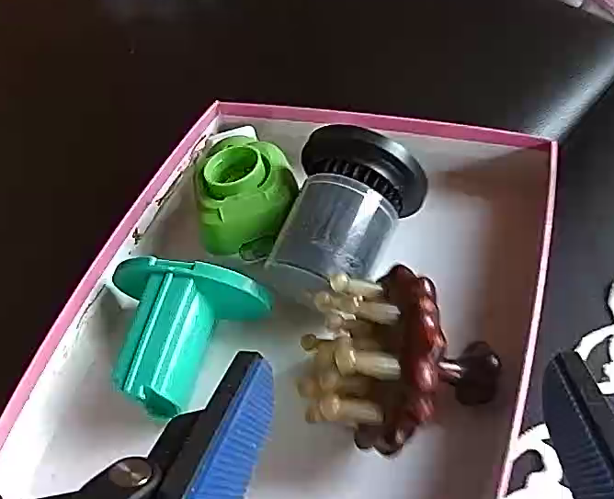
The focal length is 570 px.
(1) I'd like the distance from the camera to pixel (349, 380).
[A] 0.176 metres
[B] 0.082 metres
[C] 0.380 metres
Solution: [A] 0.176 metres
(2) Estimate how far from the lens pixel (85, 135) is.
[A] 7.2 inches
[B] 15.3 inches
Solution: [B] 15.3 inches
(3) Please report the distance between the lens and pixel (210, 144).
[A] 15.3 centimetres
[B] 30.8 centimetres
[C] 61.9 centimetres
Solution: [B] 30.8 centimetres
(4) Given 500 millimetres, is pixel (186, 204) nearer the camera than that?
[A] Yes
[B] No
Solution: [A] Yes
